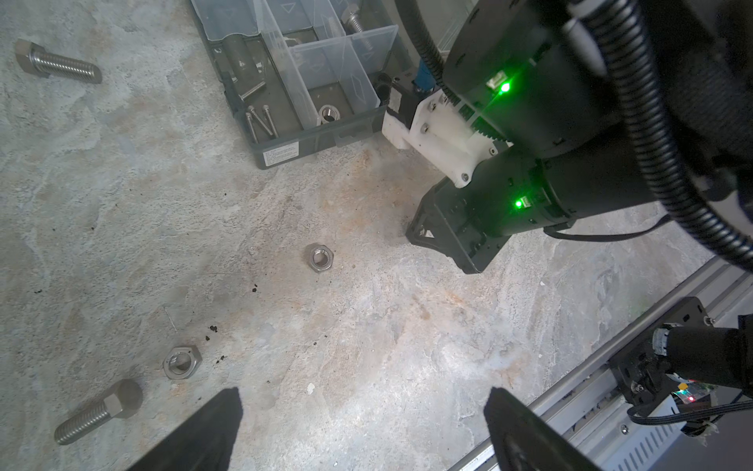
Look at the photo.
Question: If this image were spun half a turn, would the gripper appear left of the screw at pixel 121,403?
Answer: Yes

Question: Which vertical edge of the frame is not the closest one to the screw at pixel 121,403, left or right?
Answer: Right

